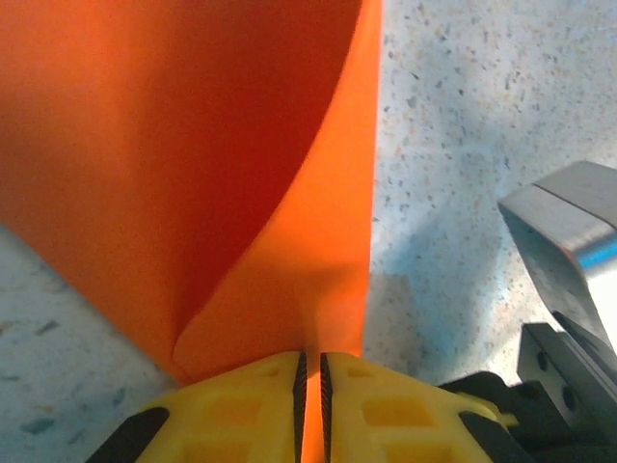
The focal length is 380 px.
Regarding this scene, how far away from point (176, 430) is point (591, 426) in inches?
4.15

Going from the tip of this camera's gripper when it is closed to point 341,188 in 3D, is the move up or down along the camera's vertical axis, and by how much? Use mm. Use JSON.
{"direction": "up", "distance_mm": 45}

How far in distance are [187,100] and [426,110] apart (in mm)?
77

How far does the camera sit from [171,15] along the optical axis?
0.06m

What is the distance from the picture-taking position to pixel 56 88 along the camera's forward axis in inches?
2.17

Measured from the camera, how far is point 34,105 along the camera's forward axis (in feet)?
0.18

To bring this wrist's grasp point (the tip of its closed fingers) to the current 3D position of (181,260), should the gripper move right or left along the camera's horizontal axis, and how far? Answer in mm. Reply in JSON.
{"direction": "left", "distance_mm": 26}

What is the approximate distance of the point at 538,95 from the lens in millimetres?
167

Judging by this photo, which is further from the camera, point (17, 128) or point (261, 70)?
point (261, 70)

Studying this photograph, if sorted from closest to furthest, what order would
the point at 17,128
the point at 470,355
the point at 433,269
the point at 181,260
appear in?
1. the point at 17,128
2. the point at 181,260
3. the point at 433,269
4. the point at 470,355

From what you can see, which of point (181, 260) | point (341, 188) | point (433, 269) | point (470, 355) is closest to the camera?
point (181, 260)

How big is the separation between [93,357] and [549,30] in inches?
8.06

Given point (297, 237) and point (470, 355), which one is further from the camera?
point (470, 355)

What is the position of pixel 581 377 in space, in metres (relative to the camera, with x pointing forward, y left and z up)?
(0.109, -0.080, -0.043)

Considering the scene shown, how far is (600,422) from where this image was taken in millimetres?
96

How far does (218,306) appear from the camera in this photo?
0.259 feet

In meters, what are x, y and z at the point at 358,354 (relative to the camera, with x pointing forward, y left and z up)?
(0.115, -0.015, -0.038)

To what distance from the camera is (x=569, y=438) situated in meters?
0.10

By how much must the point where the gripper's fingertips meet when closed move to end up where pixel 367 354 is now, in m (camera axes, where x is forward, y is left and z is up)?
(0.028, -0.018, -0.006)

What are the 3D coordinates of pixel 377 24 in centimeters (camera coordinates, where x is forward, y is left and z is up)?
(9.4, -1.7, 5.2)

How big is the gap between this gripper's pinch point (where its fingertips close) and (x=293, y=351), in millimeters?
10

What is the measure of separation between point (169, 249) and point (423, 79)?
0.291 feet

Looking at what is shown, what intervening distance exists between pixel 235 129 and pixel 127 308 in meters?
0.04

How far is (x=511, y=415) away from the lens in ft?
0.35

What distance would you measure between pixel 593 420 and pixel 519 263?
104 mm

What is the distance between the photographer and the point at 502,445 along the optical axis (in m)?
0.05

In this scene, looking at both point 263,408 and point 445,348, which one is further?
point 445,348
